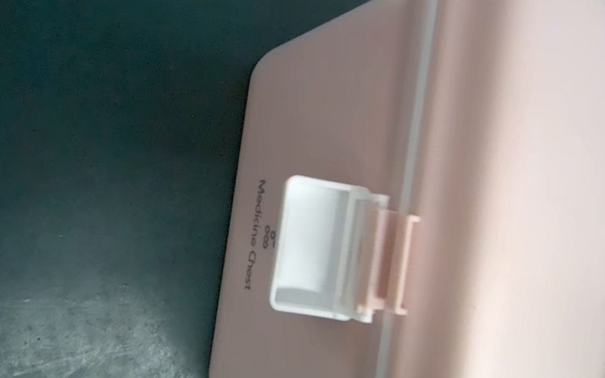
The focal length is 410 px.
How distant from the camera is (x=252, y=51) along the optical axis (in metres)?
0.254

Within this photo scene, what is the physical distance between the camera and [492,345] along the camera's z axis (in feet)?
0.437

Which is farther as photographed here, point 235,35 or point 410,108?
point 235,35

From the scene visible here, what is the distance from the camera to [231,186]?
0.245 m

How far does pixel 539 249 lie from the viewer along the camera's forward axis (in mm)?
149

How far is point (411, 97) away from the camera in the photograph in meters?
0.148

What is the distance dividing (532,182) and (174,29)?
18.2cm

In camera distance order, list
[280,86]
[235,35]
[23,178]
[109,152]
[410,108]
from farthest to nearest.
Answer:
[235,35], [280,86], [109,152], [23,178], [410,108]

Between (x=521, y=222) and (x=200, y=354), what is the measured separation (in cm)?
17.9

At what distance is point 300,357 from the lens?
171 millimetres

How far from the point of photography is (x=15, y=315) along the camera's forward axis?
0.560 ft

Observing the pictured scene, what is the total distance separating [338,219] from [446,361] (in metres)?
0.055

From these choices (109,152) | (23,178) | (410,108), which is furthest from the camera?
(109,152)

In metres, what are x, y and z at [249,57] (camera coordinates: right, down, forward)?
(-0.034, -0.074, 0.252)

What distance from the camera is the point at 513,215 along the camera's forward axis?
139 mm

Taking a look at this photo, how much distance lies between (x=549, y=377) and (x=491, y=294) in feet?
0.159

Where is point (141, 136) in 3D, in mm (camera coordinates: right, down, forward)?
(-87, -26, 210)

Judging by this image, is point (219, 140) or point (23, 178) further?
point (219, 140)

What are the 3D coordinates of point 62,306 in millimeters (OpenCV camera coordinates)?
(-120, 55, 184)

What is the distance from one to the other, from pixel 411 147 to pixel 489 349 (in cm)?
6.5

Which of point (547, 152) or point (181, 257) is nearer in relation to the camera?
point (547, 152)

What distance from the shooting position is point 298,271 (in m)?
0.147

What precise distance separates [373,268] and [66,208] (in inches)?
5.82
